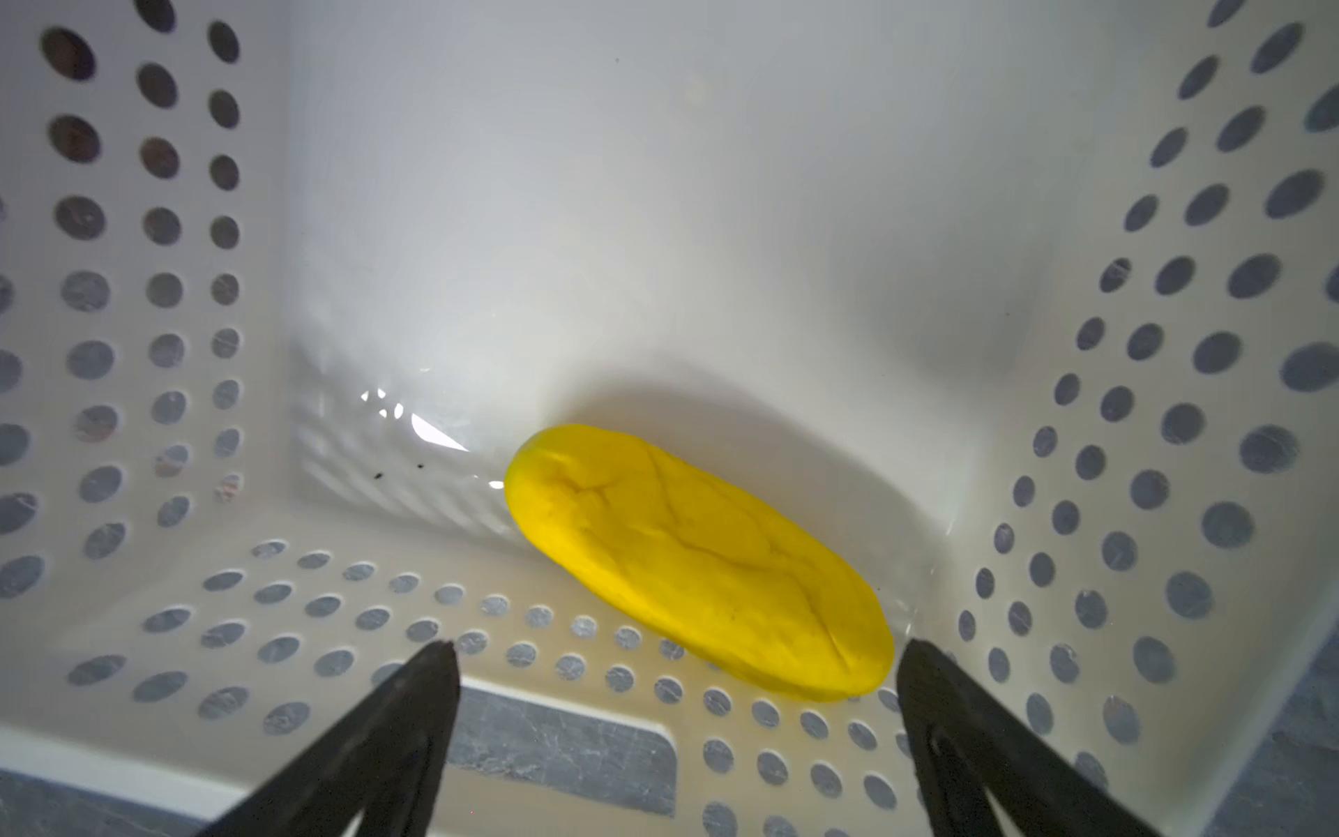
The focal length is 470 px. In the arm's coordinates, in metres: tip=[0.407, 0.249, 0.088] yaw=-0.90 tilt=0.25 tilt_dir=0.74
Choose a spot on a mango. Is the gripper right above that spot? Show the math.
Mango: pixel (694, 564)
Spot straight below the gripper: (676, 576)
Offset right in the picture ≈ 0.005 m
Offset up in the picture ≈ 0.003 m
Picture right, in the arm's axes = (cos(yaw), sin(yaw)) = (cos(-0.90), sin(-0.90)) = (0.622, -0.783)
Picture up, in the arm's axes = (-sin(yaw), cos(yaw)) = (0.783, 0.622)
Move = offset right × picture right + offset up × picture up = 0.005 × (0.622, -0.783) + 0.003 × (0.783, 0.622) = (0.005, -0.002) m
New position = tip + move = (0.407, 0.249) + (0.005, -0.002) = (0.412, 0.247) m
Distance to move = √(0.005² + (-0.002)²) = 0.005 m
Lined up (within 0.02 m)? 0.005 < 0.02, so yes
